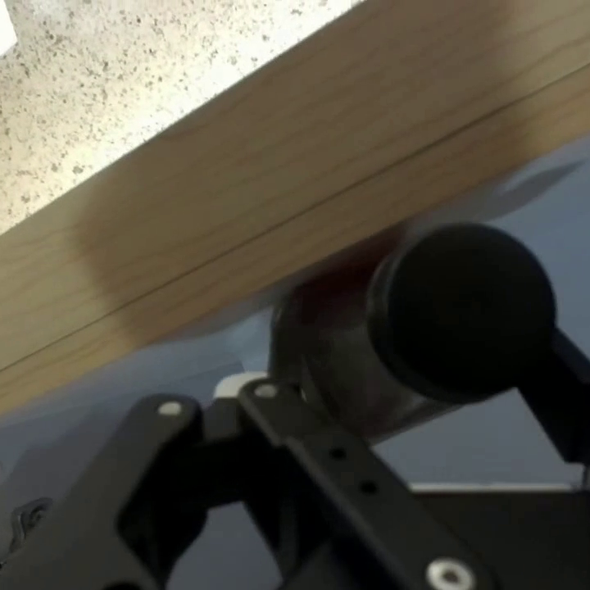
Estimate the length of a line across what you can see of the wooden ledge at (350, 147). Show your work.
Real size ~ 6.6 cm
Endpoints: (300, 43), (388, 225)
Apparent size = sqrt((388 - 300)**2 + (225 - 43)**2) = 202 px
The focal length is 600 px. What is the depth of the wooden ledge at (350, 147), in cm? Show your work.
Distance from the camera = focal length * real size / apparent size = 600 * 6.6 / 202 = 19.6 cm
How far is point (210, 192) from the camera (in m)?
0.211
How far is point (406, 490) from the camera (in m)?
0.087
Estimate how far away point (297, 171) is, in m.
0.199
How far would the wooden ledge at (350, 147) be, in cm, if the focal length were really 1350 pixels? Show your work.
Distance from the camera = focal length * real size / apparent size = 1350 * 6.6 / 202 = 44.1 cm
